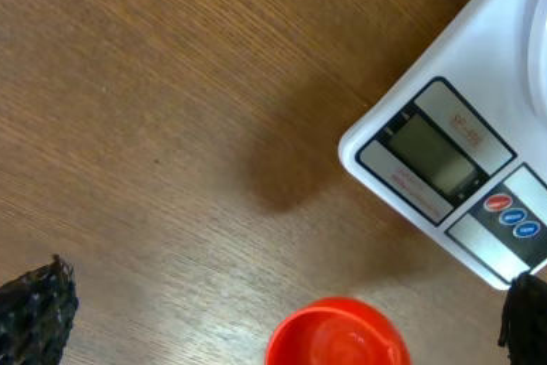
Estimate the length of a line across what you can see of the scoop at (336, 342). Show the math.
Actual size ~ 5.4 cm
Opposite edges: (269, 342), (404, 342)
Size in pixels = 404 - 269 = 135 px
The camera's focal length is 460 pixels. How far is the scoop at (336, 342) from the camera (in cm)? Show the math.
Distance = focal length * actual size / size in pixels = 460 * 5.4 / 135 = 18.4 cm
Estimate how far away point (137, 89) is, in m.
0.201
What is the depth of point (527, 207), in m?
0.249
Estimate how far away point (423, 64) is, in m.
0.208
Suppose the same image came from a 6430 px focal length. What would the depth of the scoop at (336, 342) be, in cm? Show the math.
Distance = focal length * actual size / size in pixels = 6430 * 5.4 / 135 = 257.2 cm
